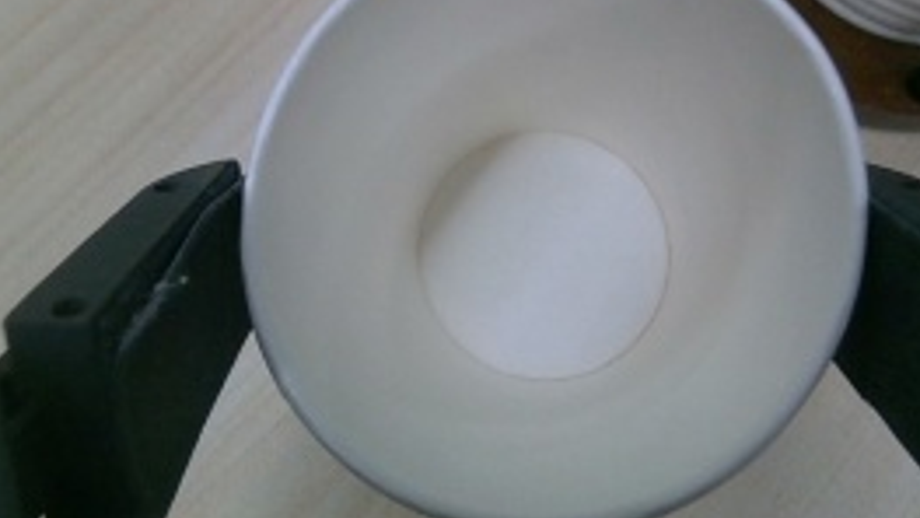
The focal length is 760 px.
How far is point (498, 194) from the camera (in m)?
0.142
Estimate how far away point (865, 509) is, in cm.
15.7
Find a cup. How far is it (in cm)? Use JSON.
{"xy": [554, 197], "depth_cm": 14.0}
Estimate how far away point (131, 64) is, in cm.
17.6
